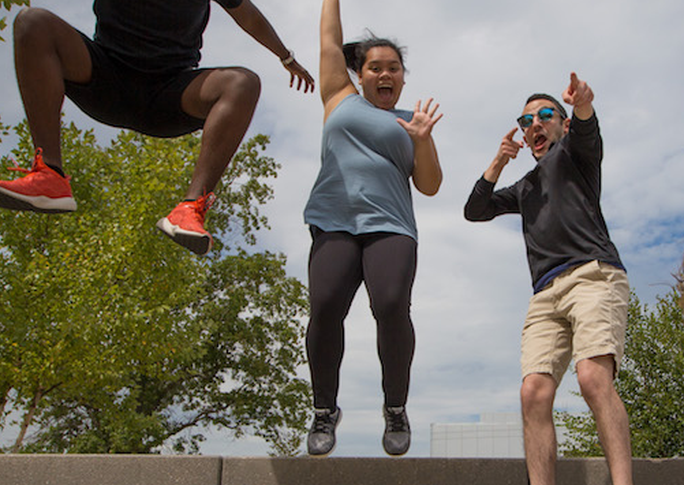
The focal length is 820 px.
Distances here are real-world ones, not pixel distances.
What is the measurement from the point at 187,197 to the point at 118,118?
0.45m

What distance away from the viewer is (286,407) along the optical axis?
2548 cm

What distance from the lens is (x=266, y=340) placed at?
25.3 meters

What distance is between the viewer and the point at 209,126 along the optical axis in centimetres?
367

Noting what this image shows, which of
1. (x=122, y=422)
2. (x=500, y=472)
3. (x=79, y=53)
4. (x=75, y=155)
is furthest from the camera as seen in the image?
(x=122, y=422)

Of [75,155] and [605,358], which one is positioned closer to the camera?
[605,358]

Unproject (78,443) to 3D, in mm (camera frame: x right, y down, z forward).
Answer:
(-7709, 6007, 25533)

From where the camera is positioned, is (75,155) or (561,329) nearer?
(561,329)

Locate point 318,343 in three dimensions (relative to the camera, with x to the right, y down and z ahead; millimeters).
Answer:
(-110, 524, 4261)

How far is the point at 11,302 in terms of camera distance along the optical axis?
14933 mm

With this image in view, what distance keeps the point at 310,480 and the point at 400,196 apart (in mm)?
1622

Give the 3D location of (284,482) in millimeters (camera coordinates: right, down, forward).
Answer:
(-302, 1311, 4489)

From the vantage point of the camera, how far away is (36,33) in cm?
356

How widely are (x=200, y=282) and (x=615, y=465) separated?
13.7 m

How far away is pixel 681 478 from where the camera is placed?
430 centimetres

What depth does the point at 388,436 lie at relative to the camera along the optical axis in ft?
14.2

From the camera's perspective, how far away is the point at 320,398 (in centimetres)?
432

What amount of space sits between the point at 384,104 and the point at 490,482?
223 cm

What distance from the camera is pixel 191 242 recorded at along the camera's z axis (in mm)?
3548

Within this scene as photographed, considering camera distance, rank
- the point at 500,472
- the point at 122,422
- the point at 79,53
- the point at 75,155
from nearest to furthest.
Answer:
the point at 79,53 → the point at 500,472 → the point at 75,155 → the point at 122,422

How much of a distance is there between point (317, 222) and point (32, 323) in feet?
38.4

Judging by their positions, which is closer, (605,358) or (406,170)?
(605,358)

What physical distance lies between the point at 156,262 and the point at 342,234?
36.8 ft
